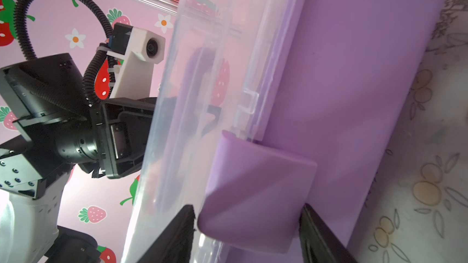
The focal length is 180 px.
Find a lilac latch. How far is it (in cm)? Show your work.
Position in the image: (257, 192)
Edges: (237, 247), (270, 147)
Apparent size = sqrt((270 - 237)**2 + (247 - 147)**2) = 105 px
Physical size ~ 4.7 cm
Depth = focal length * physical size / apparent size = 180 * 4.7 / 105 = 8.1 cm
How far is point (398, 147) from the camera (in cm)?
11.4
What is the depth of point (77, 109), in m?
0.203
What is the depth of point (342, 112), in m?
0.087
